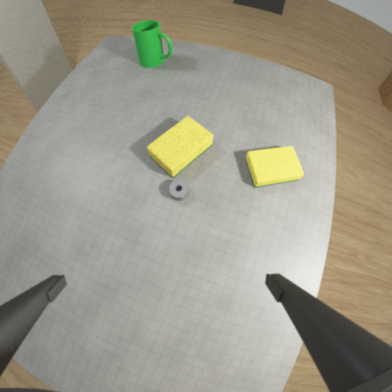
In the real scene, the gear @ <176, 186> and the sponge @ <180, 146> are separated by 7 centimeters, point to point.
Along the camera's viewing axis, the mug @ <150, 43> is 46 centimeters out.
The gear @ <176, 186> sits 39 centimeters from the camera.
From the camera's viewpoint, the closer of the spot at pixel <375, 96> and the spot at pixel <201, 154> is the spot at pixel <201, 154>.
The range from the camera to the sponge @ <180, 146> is 40 centimeters.
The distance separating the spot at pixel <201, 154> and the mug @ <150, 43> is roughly 31 centimeters.
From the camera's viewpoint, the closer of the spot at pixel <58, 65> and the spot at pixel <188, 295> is the spot at pixel <188, 295>.
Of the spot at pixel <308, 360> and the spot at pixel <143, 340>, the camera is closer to the spot at pixel <143, 340>.
